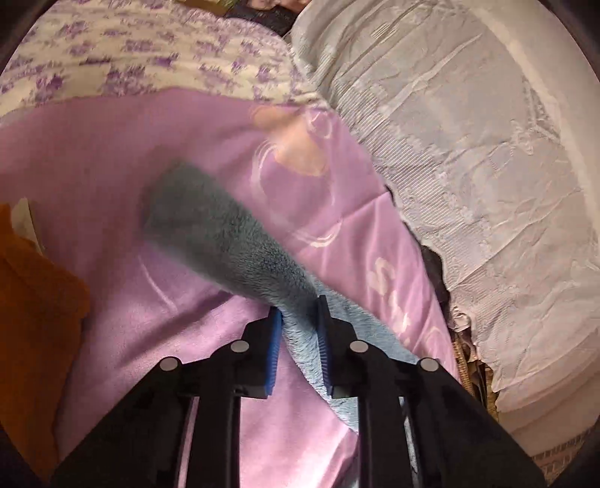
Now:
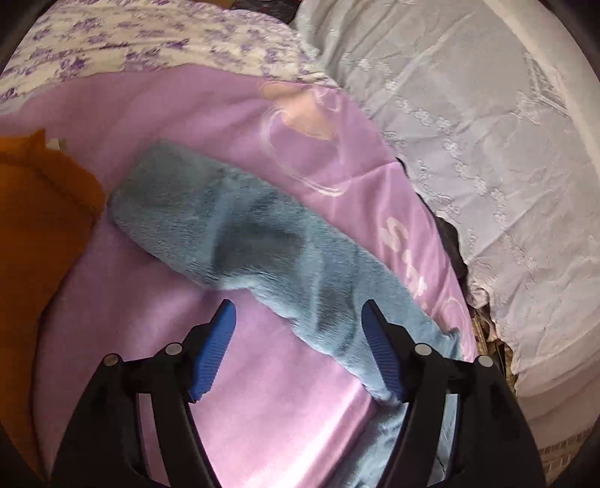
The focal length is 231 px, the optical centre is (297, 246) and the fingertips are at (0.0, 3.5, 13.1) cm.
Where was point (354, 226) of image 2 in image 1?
[344, 277]
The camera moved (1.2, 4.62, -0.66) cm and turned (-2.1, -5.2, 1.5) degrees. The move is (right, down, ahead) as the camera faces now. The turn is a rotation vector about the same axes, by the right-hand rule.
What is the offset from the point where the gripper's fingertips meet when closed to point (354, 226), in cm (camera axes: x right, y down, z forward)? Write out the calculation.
In image 1: (344, 277)
Lens distortion: small
Corrected for the turn = (344, 277) rotated by (2.1, 5.2, -1.5) degrees = (367, 267)
Parallax in y = 267 - 226 = 41 px
Pixels from centre = 267 - 246 = 21 px
Depth = (focal length * move down - pixels from centre * move ahead) / parallax = (231 * 4.62 - 21 * (-0.66)) / 41 = (1067.22 - (-13.86)) / 41 = 1081.08 / 41 = 26.4 cm
Right of the camera = (x - centre x) * depth / focal length = (354 - 297) * 26.4 / 231 = 6.5 cm
Down from the camera = (y - centre y) * depth / focal length = (226 - 246) * 26.4 / 231 = -2.3 cm
Offset = (right, down, depth) - fingertips = (6.5, -2.3, 26.4) - (0.0, 3.5, 13.1) = (6.5, -5.8, 13.3) cm
Between the fingers? no
